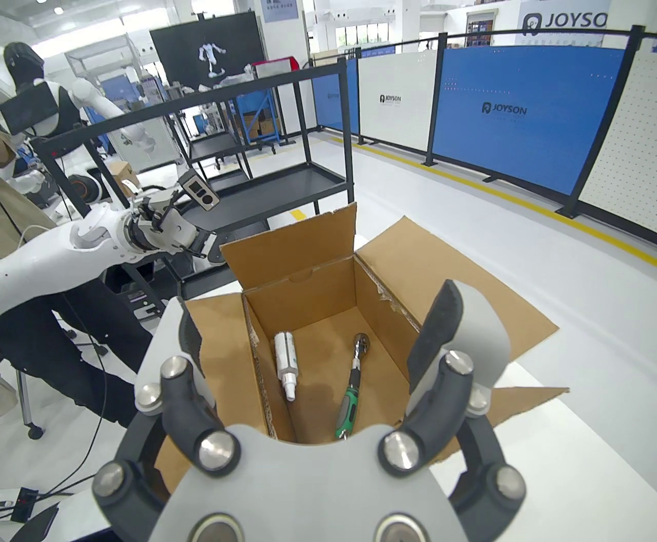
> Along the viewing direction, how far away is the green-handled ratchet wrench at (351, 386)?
419 mm
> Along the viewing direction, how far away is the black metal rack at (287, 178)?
998 mm
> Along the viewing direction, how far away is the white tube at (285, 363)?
445 mm
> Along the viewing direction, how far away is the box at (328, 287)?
524 mm
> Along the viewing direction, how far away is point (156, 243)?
371 mm
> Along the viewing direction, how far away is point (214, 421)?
64 mm
